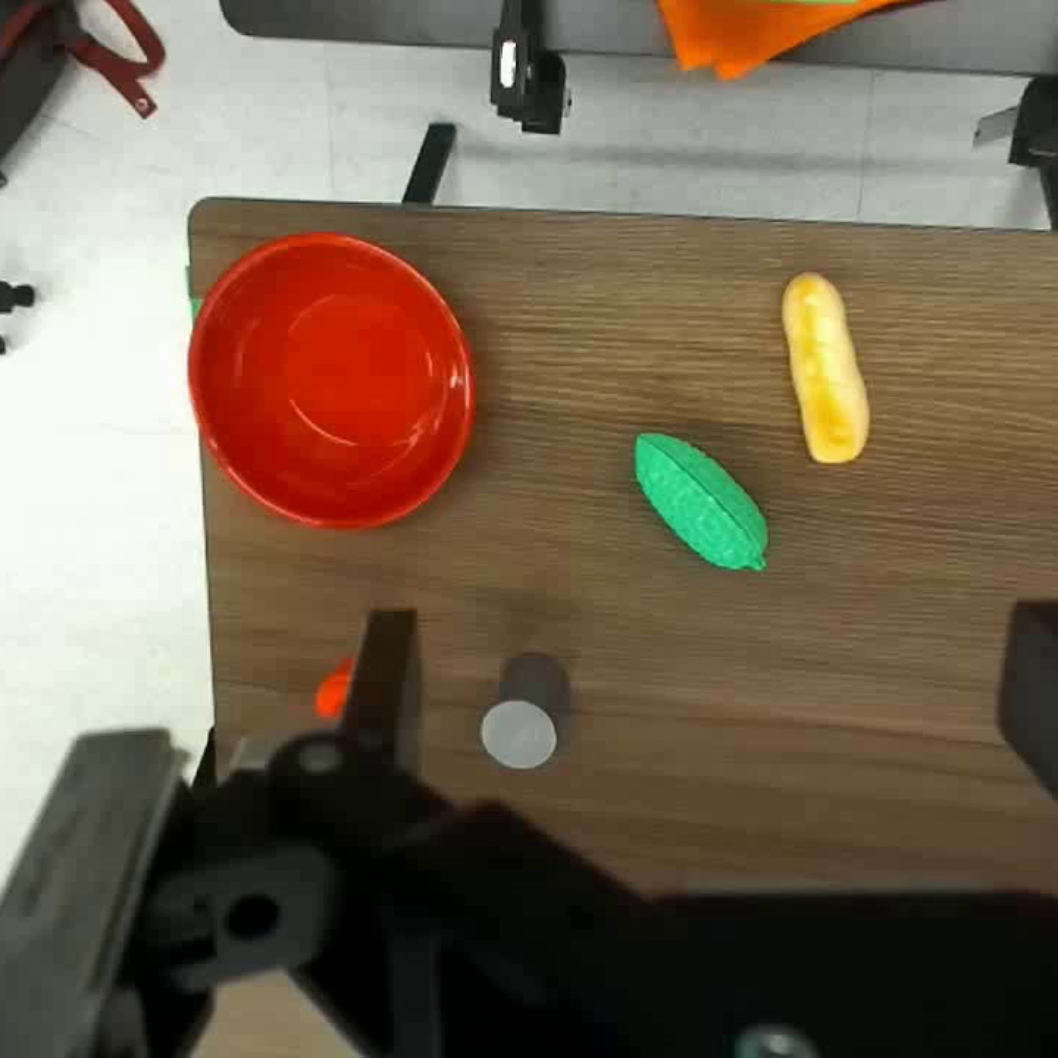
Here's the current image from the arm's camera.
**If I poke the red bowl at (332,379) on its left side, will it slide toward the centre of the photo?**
yes

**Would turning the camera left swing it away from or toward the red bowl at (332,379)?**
toward

